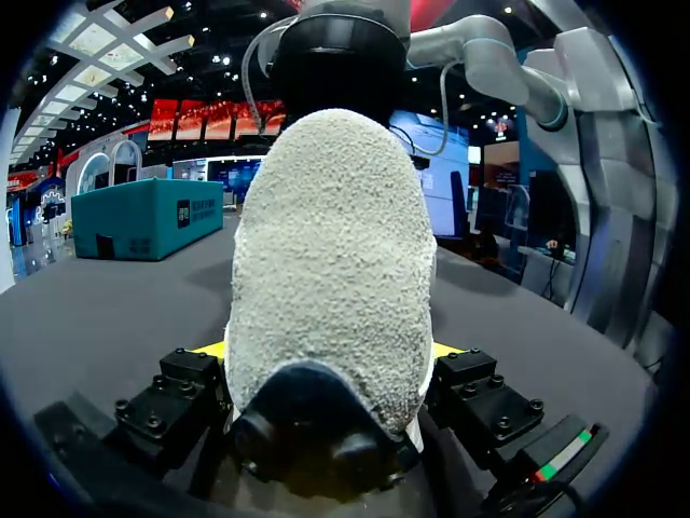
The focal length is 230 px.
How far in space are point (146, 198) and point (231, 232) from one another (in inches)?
12.19

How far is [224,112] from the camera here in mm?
4455

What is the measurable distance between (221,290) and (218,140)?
6084 mm

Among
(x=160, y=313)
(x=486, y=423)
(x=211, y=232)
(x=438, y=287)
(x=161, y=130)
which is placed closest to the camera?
(x=486, y=423)

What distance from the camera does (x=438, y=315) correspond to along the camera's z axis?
21.1cm

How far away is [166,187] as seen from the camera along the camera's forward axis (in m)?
0.303

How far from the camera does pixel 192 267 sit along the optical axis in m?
0.298

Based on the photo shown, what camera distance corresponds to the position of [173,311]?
0.176 meters

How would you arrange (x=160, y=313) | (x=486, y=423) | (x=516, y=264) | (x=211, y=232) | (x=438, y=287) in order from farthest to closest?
(x=516, y=264) > (x=211, y=232) > (x=438, y=287) > (x=160, y=313) > (x=486, y=423)

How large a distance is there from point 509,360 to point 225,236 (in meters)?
0.590

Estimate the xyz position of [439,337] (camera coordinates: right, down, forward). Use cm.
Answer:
(8.7, 6.7, 17.3)

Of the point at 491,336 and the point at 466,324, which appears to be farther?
the point at 466,324

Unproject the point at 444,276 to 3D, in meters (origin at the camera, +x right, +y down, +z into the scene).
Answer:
(0.168, 0.029, 0.330)

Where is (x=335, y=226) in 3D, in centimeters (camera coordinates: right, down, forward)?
(0.0, -0.8, 5.5)

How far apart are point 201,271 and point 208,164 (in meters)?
5.912

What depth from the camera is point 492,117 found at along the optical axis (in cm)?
364.1

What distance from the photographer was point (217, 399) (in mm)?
64

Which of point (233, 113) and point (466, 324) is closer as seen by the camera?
point (466, 324)

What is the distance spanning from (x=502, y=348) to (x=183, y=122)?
668.8 cm

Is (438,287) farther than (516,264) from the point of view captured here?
No

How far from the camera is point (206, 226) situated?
51.2 centimetres

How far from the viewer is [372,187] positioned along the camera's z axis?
2.25 inches

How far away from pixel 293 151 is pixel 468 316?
0.231m
